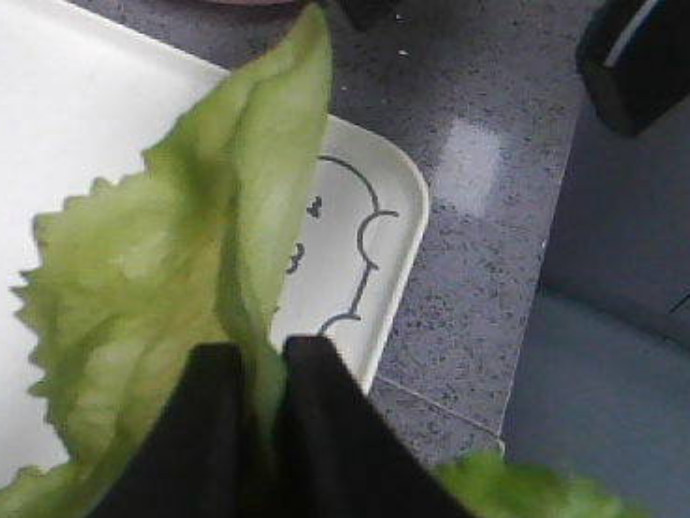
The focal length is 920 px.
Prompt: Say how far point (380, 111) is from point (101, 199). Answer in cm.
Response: about 31.0 centimetres

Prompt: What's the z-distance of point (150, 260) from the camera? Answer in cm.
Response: about 14.0 centimetres

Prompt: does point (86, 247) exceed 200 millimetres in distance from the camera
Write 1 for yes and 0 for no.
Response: 0

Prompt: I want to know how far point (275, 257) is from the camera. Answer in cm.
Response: about 12.2 centimetres

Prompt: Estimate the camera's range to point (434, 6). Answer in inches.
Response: about 19.4 inches

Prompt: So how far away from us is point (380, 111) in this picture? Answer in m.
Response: about 0.443 metres

